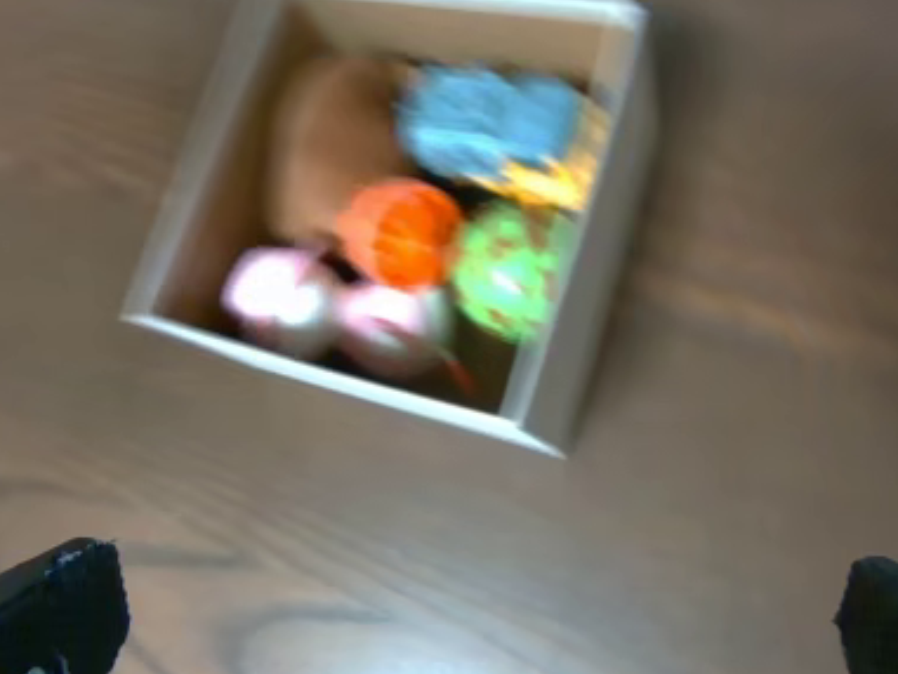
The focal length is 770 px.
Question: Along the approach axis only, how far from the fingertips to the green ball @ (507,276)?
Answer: 24.6 cm

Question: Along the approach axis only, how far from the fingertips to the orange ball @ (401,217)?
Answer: 26.4 cm

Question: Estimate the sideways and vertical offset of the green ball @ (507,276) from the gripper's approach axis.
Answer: Right 1.2 cm, then down 4.8 cm

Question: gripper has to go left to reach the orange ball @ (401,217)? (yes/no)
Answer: Yes

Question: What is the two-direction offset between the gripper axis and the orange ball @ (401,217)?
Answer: Left 3.5 cm, then down 2.7 cm

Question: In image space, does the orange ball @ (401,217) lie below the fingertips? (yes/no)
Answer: No

